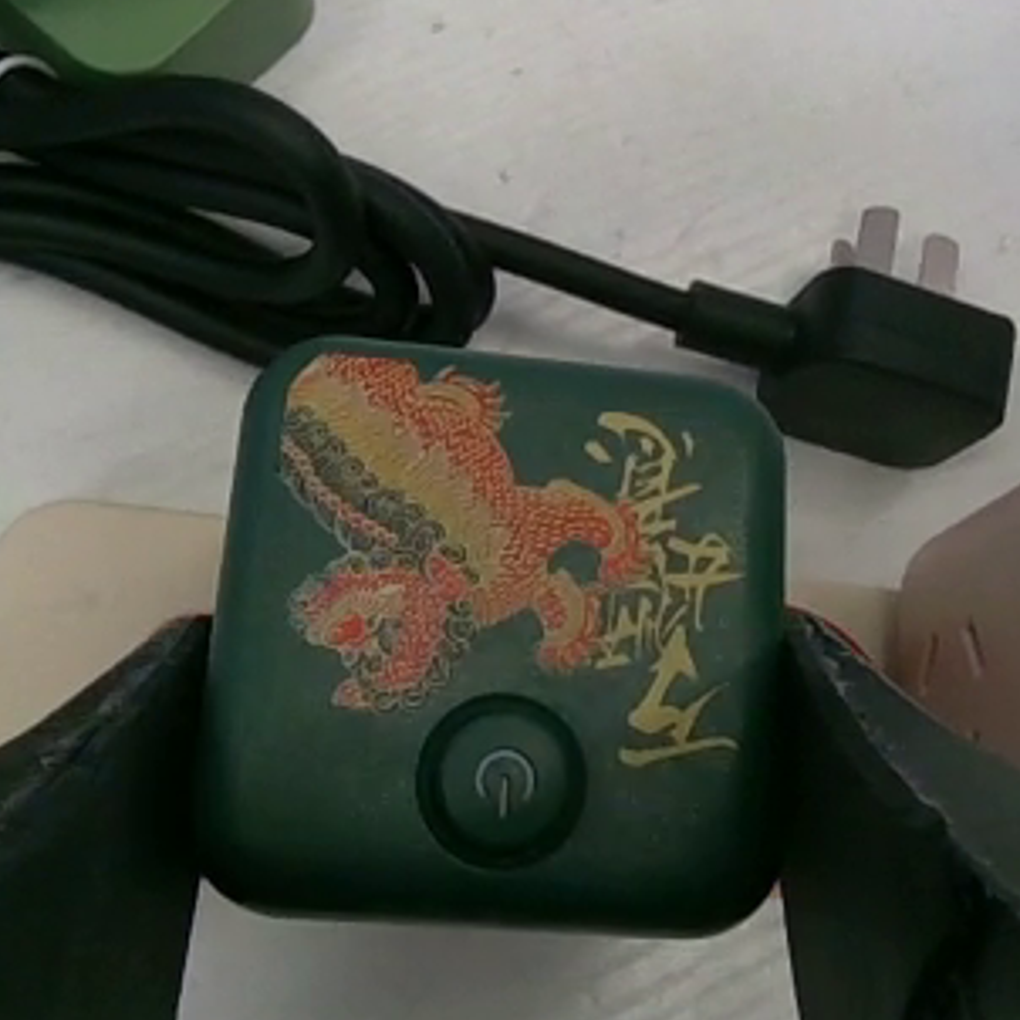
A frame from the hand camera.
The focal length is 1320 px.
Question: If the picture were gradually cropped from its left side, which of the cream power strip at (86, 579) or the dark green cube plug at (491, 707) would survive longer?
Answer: the dark green cube plug

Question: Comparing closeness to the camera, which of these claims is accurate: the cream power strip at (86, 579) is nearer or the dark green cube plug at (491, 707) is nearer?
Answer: the dark green cube plug is nearer

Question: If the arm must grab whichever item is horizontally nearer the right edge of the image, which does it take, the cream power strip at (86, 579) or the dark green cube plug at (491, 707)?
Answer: the dark green cube plug

